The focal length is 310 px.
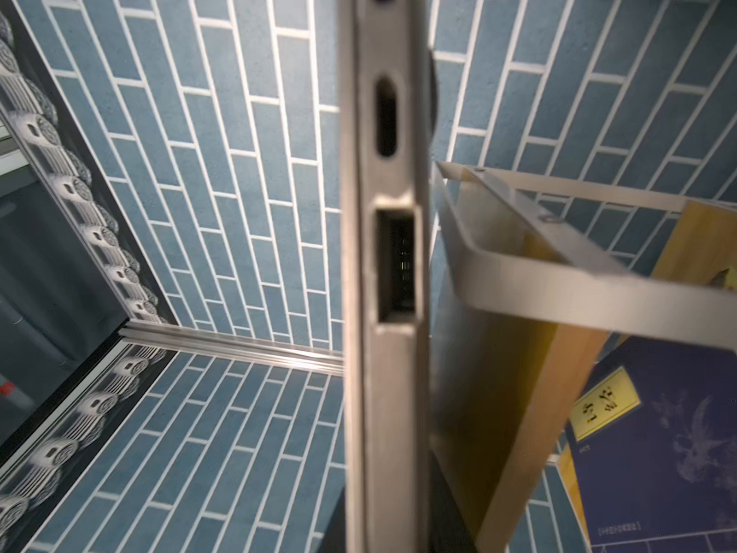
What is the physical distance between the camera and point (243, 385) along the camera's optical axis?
62.8 cm

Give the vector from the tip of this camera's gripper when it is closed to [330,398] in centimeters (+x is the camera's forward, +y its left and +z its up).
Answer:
(50.7, 7.9, -16.8)

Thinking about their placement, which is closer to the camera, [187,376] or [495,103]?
[495,103]

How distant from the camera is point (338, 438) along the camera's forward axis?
540 mm

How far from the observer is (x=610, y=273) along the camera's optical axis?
6.1 centimetres

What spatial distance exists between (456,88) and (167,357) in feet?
2.353

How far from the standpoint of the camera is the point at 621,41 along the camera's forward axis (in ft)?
0.981

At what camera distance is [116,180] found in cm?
50.2

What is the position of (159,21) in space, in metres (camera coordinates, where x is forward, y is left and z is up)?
(0.371, 0.234, 0.266)

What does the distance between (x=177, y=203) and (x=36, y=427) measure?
1.471 ft

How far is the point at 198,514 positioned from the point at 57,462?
25.9 cm

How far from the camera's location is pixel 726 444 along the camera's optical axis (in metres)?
0.165

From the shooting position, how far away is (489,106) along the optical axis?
34.9 cm

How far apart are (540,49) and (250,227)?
44.0cm

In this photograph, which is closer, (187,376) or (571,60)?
(571,60)

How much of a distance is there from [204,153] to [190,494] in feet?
1.561

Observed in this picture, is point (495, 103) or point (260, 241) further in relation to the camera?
point (260, 241)

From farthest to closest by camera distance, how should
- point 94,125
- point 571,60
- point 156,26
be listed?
point 94,125 → point 156,26 → point 571,60

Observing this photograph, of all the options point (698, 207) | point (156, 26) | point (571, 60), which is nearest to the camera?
point (698, 207)

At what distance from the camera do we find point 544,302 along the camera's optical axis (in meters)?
0.063

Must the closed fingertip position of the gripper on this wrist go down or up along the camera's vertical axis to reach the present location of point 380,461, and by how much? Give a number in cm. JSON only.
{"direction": "up", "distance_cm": 2.6}

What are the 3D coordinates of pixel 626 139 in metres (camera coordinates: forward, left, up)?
(0.344, -0.297, 0.146)

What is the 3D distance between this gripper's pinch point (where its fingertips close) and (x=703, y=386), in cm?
22.6

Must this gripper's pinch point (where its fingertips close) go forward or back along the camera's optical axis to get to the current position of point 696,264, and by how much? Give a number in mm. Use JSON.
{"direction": "forward", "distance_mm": 127}

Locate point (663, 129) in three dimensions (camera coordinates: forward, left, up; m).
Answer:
(0.332, -0.329, 0.152)

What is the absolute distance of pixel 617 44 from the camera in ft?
0.986

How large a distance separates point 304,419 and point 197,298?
305 mm
